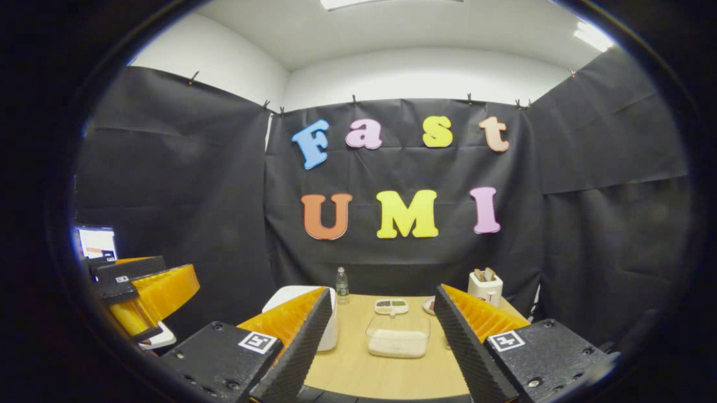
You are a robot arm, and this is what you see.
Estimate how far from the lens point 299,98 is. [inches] Approximately 70.0 in
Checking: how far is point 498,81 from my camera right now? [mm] Approximately 1308 mm
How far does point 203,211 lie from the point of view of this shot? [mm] Approximately 1030 mm
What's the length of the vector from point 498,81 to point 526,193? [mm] Approximately 1280 mm
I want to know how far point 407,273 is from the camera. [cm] Approximately 112.9 cm
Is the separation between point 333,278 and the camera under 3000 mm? Yes
